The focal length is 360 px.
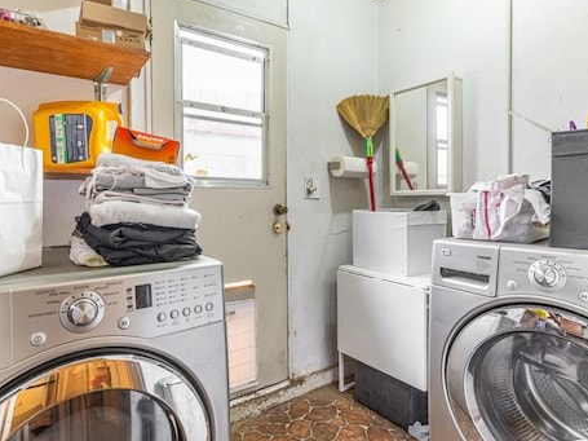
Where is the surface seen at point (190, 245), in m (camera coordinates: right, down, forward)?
(-0.29, 0.07, 0.98)

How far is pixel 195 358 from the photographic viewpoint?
839 millimetres

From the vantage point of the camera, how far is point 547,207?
47.7 inches

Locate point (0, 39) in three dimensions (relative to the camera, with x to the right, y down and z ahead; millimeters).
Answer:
(-886, -546, 1010)

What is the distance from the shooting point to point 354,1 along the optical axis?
7.51 ft

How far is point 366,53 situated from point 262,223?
1.35 m

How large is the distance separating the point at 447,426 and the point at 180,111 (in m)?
1.59

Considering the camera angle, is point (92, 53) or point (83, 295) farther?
point (92, 53)

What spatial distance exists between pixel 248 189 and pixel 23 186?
1.12 m

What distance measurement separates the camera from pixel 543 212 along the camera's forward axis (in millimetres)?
1202

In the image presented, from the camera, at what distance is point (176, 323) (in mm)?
813

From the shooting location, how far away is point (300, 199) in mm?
2082

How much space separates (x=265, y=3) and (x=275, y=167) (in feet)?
2.88

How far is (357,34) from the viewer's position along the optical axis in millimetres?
2323

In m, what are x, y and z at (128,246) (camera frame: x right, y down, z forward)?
(-0.41, 0.06, 0.87)

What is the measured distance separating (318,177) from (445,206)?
0.73 m

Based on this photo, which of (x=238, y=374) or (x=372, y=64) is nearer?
(x=238, y=374)

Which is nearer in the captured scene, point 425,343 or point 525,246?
point 525,246

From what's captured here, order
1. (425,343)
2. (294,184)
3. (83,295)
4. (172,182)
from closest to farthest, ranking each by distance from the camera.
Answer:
(83,295), (172,182), (425,343), (294,184)

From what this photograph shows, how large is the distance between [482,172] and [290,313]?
4.17 feet

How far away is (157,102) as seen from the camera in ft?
5.12

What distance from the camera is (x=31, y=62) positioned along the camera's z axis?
3.84 feet

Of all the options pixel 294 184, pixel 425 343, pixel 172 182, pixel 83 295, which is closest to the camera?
pixel 83 295
